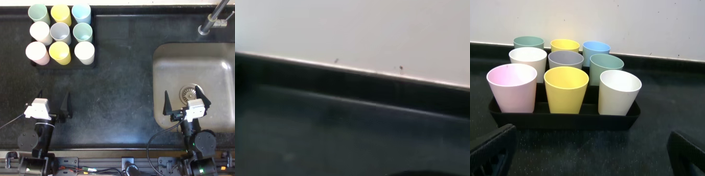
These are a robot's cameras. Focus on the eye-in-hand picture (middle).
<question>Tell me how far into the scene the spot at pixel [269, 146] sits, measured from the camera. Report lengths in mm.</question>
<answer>411 mm</answer>
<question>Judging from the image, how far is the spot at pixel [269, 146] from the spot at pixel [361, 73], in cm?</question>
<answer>17.1 cm</answer>
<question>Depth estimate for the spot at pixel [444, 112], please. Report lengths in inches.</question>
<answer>18.9 in</answer>
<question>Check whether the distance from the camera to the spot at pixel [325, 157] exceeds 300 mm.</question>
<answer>Yes</answer>
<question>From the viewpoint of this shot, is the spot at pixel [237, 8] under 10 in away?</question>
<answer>No</answer>
